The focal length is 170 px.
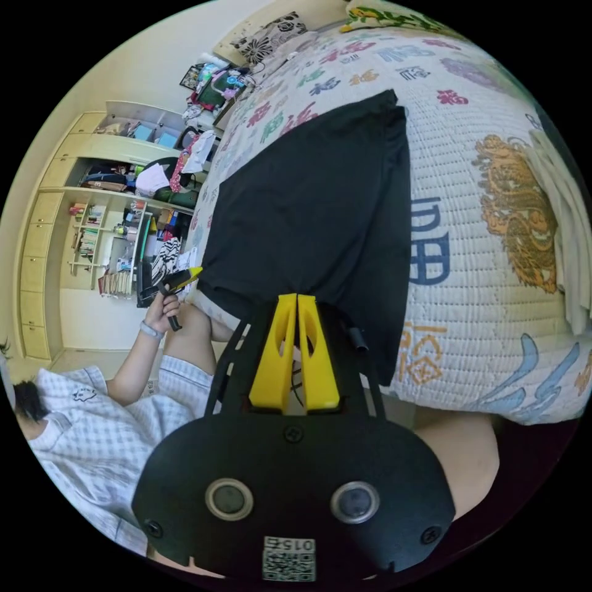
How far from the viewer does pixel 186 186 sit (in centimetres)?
102.2

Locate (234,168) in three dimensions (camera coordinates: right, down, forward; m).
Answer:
(-0.183, -0.383, 0.399)

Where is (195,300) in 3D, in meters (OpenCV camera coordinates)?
(-0.315, 0.000, 0.486)

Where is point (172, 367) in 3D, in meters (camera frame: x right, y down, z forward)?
(-0.333, 0.182, 0.374)

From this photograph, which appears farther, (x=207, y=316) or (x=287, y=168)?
(x=207, y=316)

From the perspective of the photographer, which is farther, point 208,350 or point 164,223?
point 164,223

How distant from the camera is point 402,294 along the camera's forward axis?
0.125m

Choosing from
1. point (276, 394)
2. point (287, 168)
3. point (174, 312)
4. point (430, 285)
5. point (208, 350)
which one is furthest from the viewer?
point (208, 350)

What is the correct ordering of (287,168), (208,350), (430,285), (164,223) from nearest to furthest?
1. (430,285)
2. (287,168)
3. (208,350)
4. (164,223)

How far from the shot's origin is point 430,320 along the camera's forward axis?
0.109 meters

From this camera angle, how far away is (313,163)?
181 millimetres

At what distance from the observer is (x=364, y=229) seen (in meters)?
0.146

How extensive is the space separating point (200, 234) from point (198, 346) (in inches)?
15.43

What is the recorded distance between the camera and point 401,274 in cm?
12.7

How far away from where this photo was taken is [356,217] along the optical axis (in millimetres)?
151

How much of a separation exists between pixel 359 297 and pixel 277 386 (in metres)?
0.117

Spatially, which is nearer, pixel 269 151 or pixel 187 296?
pixel 269 151

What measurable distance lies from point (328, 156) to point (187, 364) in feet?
1.760

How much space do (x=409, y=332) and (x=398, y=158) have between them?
16.3 cm

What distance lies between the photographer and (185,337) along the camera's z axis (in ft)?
1.462

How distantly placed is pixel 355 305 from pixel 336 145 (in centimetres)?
19.2

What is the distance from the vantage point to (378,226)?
139 millimetres

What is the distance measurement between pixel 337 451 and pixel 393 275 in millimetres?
132
